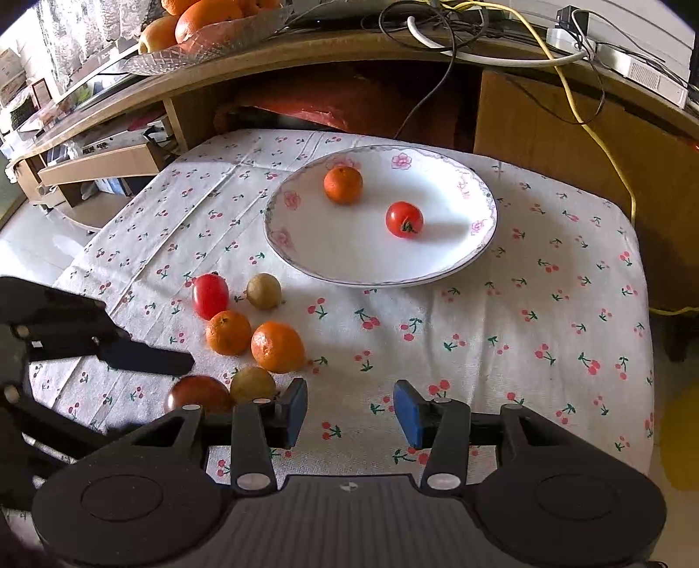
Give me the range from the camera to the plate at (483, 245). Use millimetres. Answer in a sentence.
The image puts the plate at (483, 245) at a depth of 196 mm.

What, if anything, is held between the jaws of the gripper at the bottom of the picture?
Nothing

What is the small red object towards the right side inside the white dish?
It is a small red tomato.

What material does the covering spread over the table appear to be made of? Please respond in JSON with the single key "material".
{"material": "fabric"}

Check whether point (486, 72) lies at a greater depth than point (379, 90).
No.

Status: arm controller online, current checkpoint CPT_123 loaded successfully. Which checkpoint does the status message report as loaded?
The status message reports that checkpoint CPT_123 is loaded.

